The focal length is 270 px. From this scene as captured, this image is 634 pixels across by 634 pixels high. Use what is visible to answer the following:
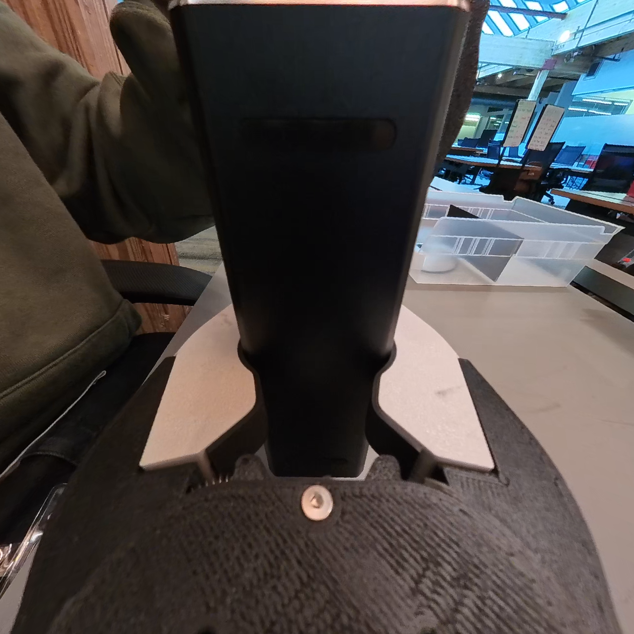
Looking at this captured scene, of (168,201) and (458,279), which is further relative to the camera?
(458,279)

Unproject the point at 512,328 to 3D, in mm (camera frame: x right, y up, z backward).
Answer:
(241, -14, -327)

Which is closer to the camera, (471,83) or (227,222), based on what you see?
(227,222)

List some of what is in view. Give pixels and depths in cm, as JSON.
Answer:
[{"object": "pale table", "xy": [514, 360], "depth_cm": 27.8}, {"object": "long dark hub", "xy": [315, 205], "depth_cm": 5.8}]

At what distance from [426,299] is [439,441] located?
13.15 inches

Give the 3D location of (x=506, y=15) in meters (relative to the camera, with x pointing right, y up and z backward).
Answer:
(3.284, 5.237, -4.613)

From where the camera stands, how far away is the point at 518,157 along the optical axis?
3.197 meters

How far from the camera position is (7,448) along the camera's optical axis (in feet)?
0.560

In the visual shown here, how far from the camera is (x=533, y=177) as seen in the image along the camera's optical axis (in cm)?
295.2

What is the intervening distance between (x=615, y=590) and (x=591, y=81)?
26.111 ft

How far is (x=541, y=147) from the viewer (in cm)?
245.1

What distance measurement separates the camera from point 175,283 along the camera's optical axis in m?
0.383

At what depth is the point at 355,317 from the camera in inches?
2.97

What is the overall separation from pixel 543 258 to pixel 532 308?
0.088 meters

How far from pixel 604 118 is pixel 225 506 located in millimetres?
7532

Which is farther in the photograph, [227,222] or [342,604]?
[227,222]

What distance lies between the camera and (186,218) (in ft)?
0.960

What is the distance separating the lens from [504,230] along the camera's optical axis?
0.360 m
